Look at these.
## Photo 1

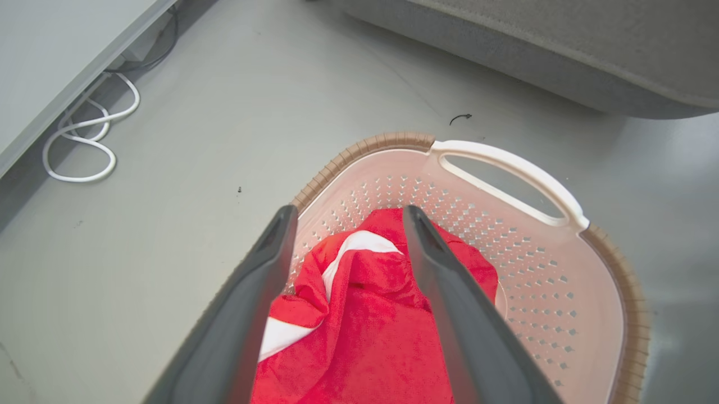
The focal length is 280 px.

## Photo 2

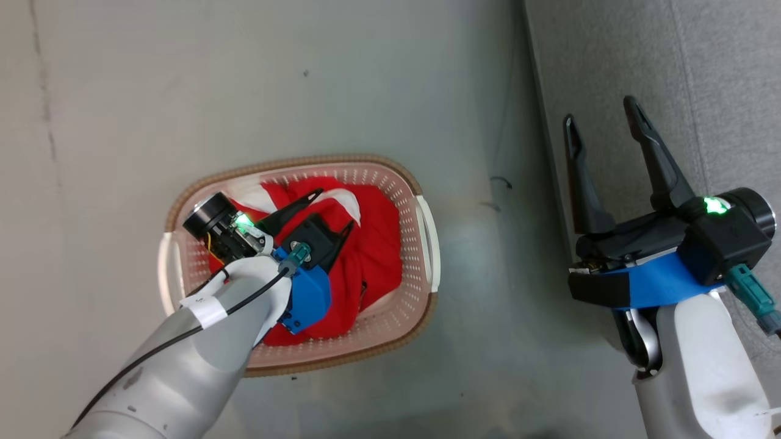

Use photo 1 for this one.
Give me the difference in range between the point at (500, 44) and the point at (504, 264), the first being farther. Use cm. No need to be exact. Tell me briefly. 5 centimeters, approximately.
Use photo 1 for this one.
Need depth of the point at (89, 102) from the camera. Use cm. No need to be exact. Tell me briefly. It's about 45 centimeters away.
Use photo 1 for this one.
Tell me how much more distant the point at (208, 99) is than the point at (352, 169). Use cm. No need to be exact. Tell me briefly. The point at (208, 99) is farther by 21 centimeters.
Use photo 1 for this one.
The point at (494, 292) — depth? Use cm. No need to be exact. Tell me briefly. It's about 26 centimeters away.
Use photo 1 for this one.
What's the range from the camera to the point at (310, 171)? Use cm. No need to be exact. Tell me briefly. Somewhere near 38 centimeters.
